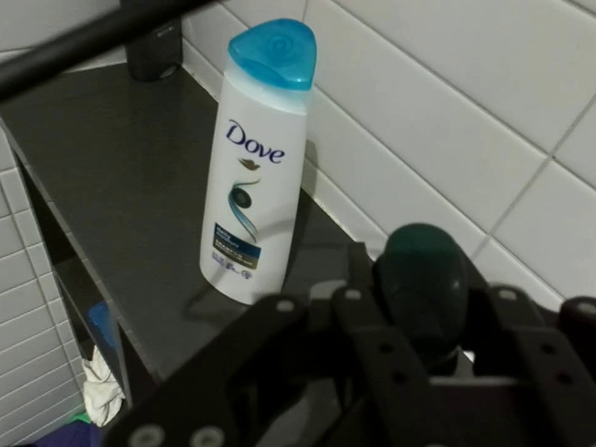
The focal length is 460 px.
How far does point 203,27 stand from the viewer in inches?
20.94

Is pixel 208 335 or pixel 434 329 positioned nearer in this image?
pixel 434 329

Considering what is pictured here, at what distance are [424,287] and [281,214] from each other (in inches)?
7.11

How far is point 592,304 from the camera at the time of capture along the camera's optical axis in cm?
11.6

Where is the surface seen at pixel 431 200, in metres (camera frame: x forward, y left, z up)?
(0.358, -0.107, 0.018)

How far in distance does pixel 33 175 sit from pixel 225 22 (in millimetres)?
247

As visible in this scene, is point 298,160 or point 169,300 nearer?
point 298,160

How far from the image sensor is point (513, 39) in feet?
0.862

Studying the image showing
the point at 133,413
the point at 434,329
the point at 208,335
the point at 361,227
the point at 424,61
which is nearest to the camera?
the point at 133,413

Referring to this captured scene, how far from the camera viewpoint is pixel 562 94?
0.827ft

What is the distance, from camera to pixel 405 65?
1.088 feet

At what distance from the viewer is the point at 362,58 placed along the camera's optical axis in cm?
36.2

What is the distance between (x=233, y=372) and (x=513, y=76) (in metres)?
0.258

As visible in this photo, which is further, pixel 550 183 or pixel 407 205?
pixel 407 205

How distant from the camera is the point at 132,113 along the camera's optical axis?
51.7cm

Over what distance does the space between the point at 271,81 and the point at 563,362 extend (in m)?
0.192

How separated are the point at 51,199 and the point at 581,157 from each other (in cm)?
41.5

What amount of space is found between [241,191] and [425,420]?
23.8cm

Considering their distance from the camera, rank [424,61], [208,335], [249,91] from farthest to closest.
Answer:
[208,335]
[424,61]
[249,91]

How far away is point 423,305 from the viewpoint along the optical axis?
126mm

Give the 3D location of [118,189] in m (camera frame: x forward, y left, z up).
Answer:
(0.439, 0.168, 0.033)

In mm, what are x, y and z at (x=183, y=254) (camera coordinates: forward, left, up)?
(403, 99, -27)

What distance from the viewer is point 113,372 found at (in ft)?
2.083
